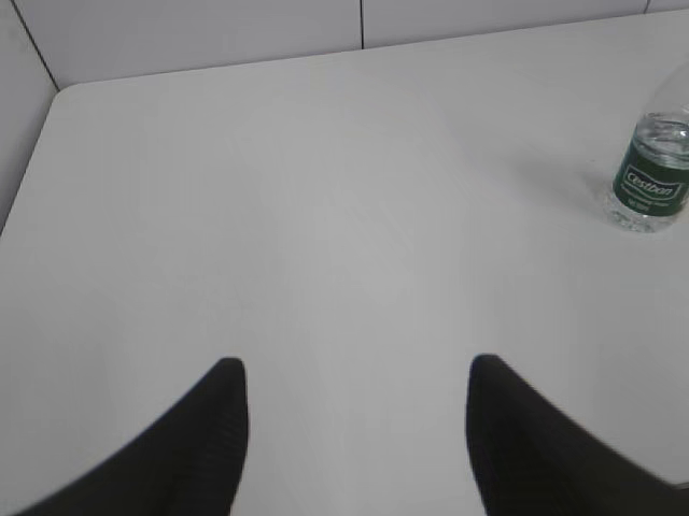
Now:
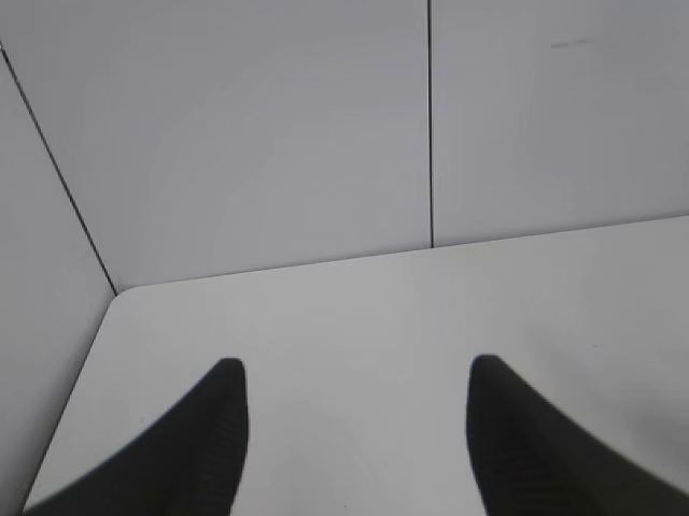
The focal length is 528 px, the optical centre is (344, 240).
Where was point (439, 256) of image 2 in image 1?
[369, 56]
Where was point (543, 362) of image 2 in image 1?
[449, 132]
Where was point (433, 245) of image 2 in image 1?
[363, 46]
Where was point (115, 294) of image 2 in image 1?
[57, 89]
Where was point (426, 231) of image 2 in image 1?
[356, 32]
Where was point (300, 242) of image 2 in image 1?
[237, 38]
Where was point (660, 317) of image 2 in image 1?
[551, 98]
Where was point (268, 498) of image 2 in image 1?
[212, 228]
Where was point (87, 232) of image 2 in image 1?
[23, 20]
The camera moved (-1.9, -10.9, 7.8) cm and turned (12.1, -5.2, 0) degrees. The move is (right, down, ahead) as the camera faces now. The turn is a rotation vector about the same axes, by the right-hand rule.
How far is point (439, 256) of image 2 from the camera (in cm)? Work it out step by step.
Match in image 1: (369, 56)
Lens distortion: small
Without the rotation = (369, 56) rotated by (-12.1, 5.2, 0) degrees = (415, 173)
Parallax in y = 173 - 256 = -83 px
Pixels from centre = 173 - 240 = -67 px
Depth = (focal length * move down - pixels from centre * move ahead) / parallax = (528 * (-10.9) - (-67) * 7.8) / (-83) = (-5755.2 - (-522.6)) / (-83) = -5232.6 / (-83) = 63.0 cm
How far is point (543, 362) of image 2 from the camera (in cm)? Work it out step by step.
Match in image 1: (449, 132)
Lens distortion: small
Without the rotation = (449, 132) rotated by (-12.1, 5.2, 0) degrees = (497, 244)
Parallax in y = 244 - 362 = -118 px
Pixels from centre = 244 - 240 = 4 px
Depth = (focal length * move down - pixels from centre * move ahead) / parallax = (528 * (-10.9) - 4 * 7.8) / (-118) = (-5755.2 - 31.2) / (-118) = -5786.4 / (-118) = 49.0 cm
